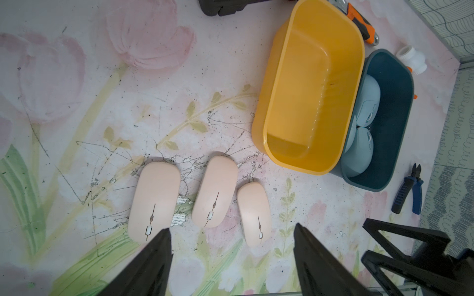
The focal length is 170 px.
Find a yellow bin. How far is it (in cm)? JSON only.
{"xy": [300, 126], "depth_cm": 33.1}
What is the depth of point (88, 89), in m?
0.212
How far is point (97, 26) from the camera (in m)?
0.209
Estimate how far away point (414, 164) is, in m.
0.488
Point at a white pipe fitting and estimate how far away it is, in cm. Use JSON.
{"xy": [412, 58], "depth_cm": 39.2}
